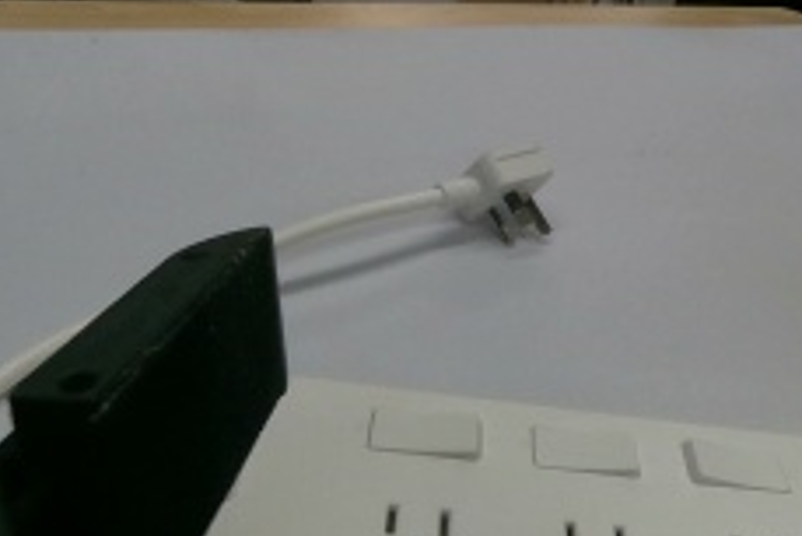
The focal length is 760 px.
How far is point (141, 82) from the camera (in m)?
0.384
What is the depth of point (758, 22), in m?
0.715
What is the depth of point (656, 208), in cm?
37.6
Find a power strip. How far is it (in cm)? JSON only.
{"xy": [439, 516], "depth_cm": 18.3}
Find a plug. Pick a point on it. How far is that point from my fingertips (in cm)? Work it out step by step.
Where the fingertips would meet: pixel (579, 268), depth: about 11.4 cm
Plug: pixel (495, 187), depth: about 30.9 cm
Ahead = object depth - fingertip depth = 30.9 - 11.4 = 19.5 cm
Right of the fingertips: about -1.8 cm
Down from the fingertips: about -2.0 cm
Distance = sqrt(ahead^2 + right^2 + down^2) = sqrt(19.5^2 + (-1.8)^2 + (-2.0)^2) = 19.7 cm
